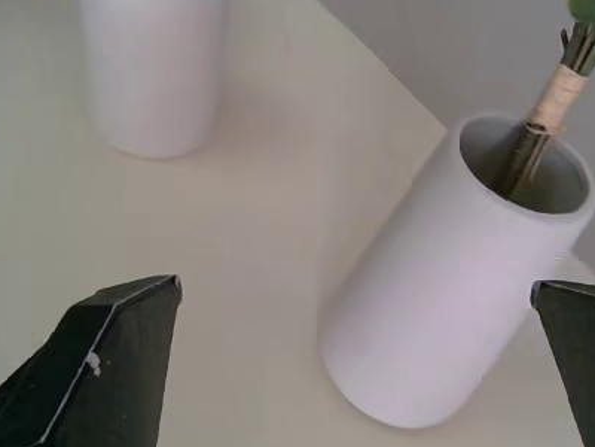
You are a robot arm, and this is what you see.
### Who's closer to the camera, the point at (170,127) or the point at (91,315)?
The point at (91,315).

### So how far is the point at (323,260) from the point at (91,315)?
270 mm.

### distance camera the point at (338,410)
280 mm.

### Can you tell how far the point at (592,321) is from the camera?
85 mm.

